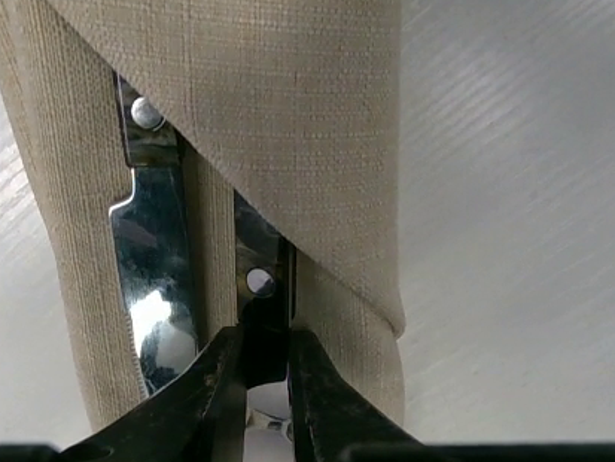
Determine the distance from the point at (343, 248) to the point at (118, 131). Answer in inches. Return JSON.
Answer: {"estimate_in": 2.1}
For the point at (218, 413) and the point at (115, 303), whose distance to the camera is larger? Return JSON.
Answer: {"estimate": "point at (115, 303)"}
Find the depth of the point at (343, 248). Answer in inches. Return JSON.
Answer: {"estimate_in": 5.0}
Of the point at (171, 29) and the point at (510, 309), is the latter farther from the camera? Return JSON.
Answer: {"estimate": true}
